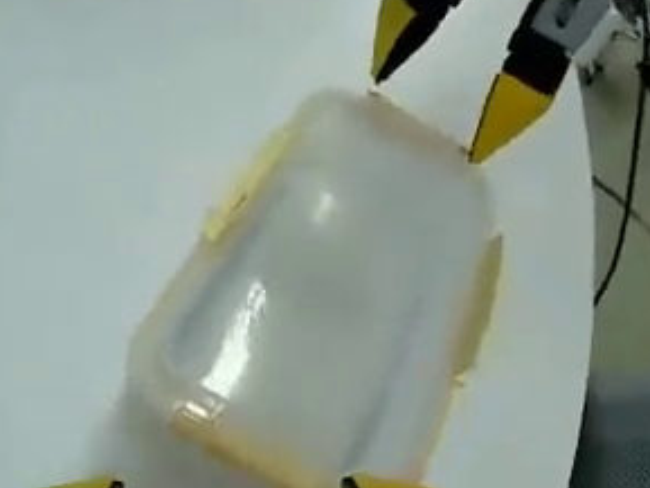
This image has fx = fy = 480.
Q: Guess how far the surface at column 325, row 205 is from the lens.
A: about 28.1 cm
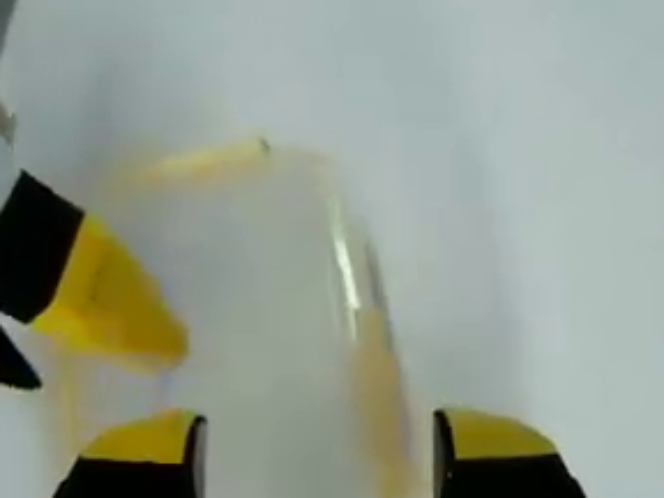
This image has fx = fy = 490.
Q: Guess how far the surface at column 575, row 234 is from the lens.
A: about 20.0 cm
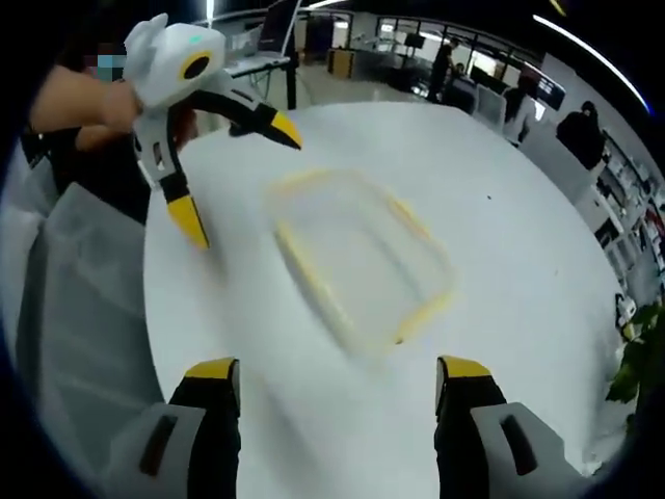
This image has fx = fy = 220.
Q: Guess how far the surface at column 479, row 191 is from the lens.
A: about 35.5 cm
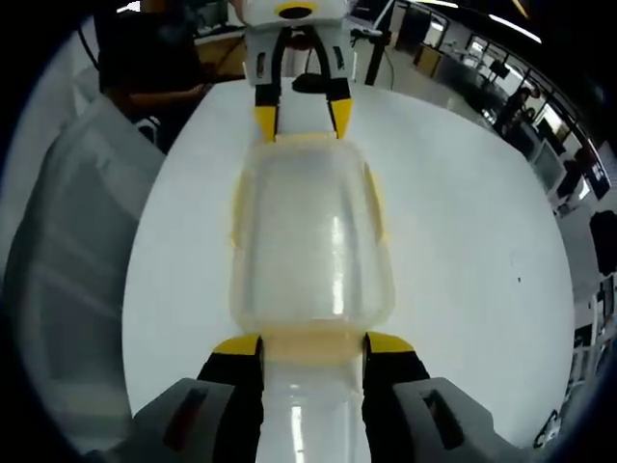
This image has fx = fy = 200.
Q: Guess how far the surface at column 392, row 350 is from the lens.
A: about 8.2 cm
